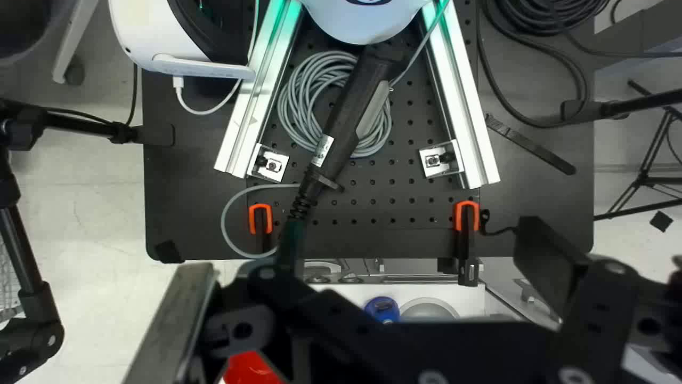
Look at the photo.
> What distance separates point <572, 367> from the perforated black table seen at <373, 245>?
Roughly 0.465 m.
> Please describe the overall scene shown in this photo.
The photo looks down on a dark workstation with many small holes, on which two silver metal rails, a coiled grey cable and two orange-and-black clamps can be seen. White equipment sits at the top, while black stands or tripods are visible at the sides. Dark mechanical parts, apparently belonging to the gripper, fill much of the lower foreground.
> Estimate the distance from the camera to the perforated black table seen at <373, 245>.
Roughly 0.534 m.
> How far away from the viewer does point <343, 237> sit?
Roughly 0.532 m.
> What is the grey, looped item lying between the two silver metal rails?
A coiled cable.
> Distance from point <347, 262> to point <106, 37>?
Roughly 1.076 m.
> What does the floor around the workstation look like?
The floor is pale, in a light grey or off-white shade.
